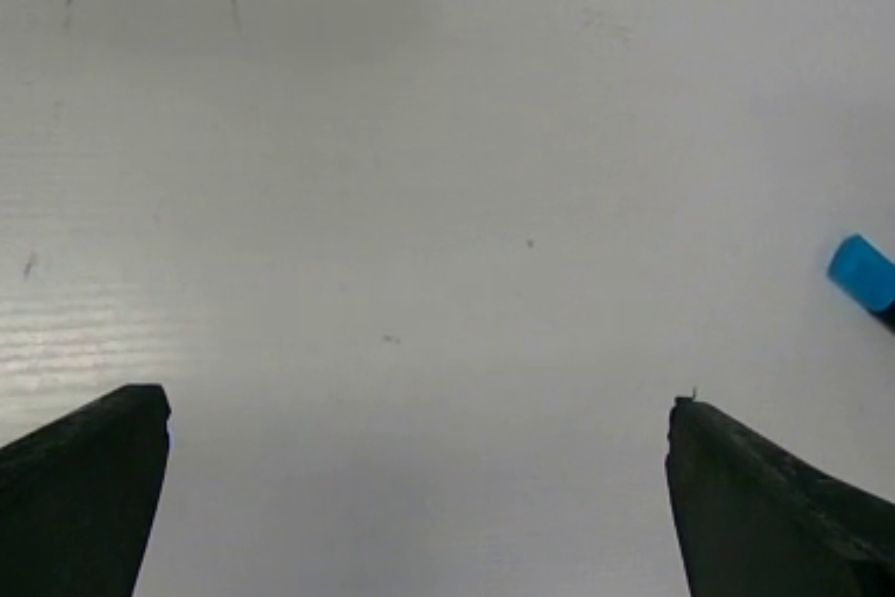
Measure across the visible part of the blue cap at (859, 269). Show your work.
True span ~ 3.8 cm
Edges: (836, 250), (894, 298)
Apparent span = sqrt((894 - 836)**2 + (298 - 250)**2) = 75 px
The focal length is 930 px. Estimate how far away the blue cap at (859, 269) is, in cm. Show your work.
Distance from the camera = focal length * true span / apparent span = 930 * 3.8 / 75 = 47.1 cm
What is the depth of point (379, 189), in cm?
39.3
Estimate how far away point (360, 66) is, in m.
0.396
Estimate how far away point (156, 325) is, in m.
0.359
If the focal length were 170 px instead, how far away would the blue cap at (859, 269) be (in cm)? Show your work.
Distance from the camera = focal length * true span / apparent span = 170 * 3.8 / 75 = 8.6 cm
